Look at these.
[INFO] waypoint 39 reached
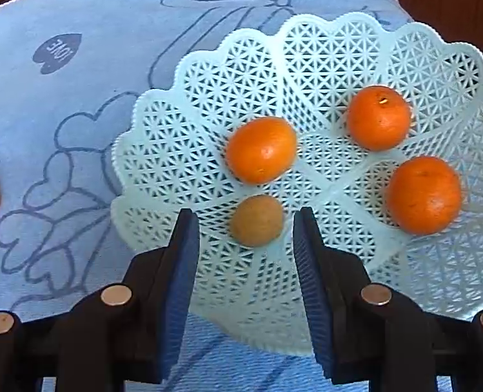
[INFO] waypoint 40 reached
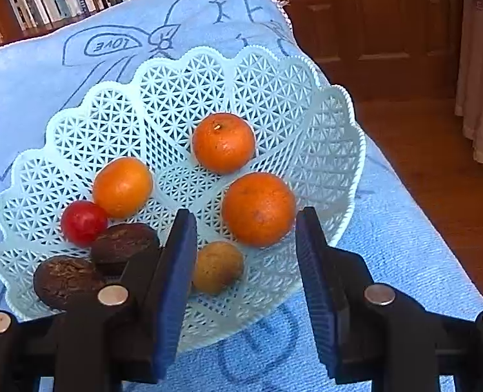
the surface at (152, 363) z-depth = 0.073 metres
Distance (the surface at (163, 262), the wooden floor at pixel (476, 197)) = 1.112 metres
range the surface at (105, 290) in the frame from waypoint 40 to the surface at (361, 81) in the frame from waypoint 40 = 1.431 metres
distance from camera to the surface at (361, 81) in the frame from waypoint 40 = 1.365 metres
